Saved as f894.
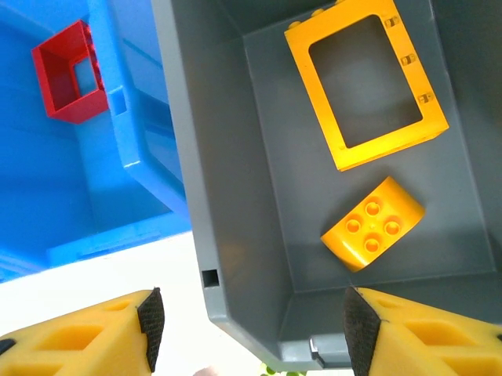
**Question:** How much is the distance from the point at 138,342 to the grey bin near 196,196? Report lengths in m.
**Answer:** 0.065

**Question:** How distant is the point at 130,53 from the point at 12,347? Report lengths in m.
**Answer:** 0.135

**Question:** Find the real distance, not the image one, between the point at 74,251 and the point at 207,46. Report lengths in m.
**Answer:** 0.174

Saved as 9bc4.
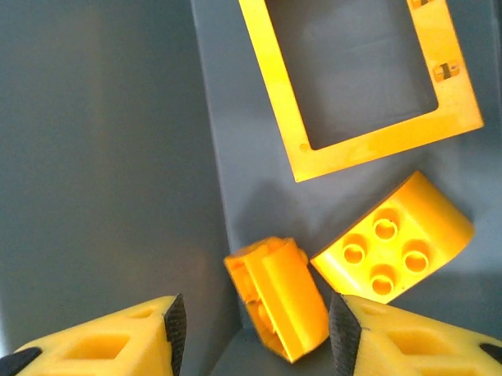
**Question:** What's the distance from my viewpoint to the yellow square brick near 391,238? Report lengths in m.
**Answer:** 0.124

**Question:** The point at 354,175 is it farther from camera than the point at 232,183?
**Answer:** no

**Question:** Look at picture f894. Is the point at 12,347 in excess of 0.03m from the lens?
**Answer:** yes

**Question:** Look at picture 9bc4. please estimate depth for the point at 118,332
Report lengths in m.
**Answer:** 0.069

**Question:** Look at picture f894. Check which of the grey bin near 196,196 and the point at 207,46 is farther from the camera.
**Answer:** point at 207,46

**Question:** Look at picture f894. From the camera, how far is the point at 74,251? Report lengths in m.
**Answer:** 0.226

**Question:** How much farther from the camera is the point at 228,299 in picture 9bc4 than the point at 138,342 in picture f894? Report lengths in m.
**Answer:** 0.093

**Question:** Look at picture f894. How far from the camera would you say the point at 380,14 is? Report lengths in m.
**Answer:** 0.182

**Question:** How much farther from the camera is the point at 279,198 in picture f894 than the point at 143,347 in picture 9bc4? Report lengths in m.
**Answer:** 0.168

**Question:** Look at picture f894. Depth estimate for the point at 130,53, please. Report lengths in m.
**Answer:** 0.152

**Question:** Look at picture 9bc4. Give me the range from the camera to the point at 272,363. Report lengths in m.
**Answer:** 0.144

